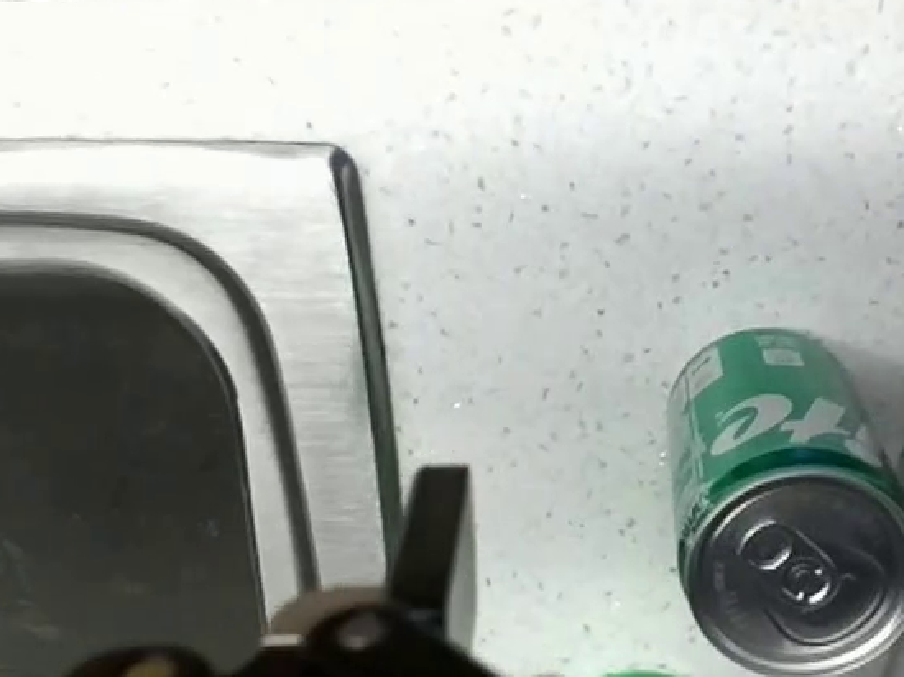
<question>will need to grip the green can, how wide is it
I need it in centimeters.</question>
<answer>5.2</answer>
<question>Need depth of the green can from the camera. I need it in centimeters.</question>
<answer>27.3</answer>
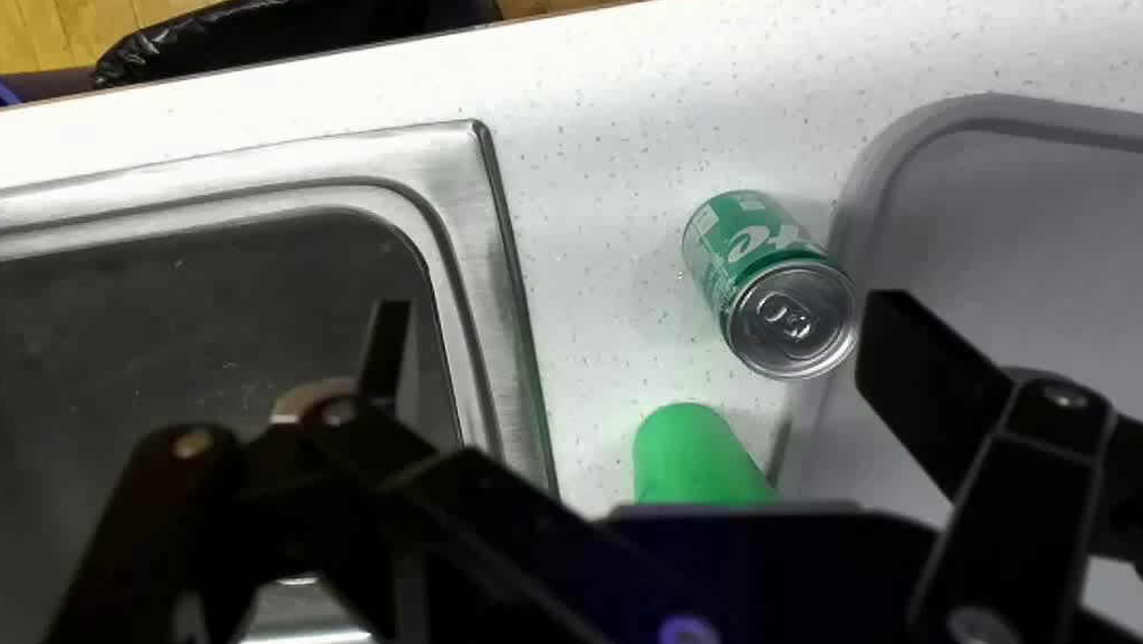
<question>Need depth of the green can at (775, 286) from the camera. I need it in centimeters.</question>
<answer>33.8</answer>
